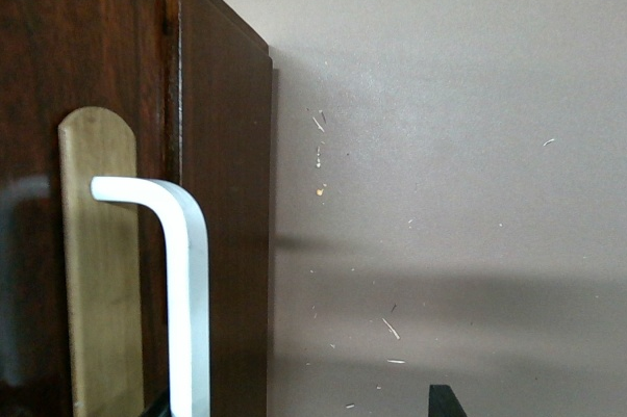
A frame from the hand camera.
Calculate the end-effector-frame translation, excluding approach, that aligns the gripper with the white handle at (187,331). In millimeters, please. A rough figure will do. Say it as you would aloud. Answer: Thirty-four millimetres to the left, forty millimetres up
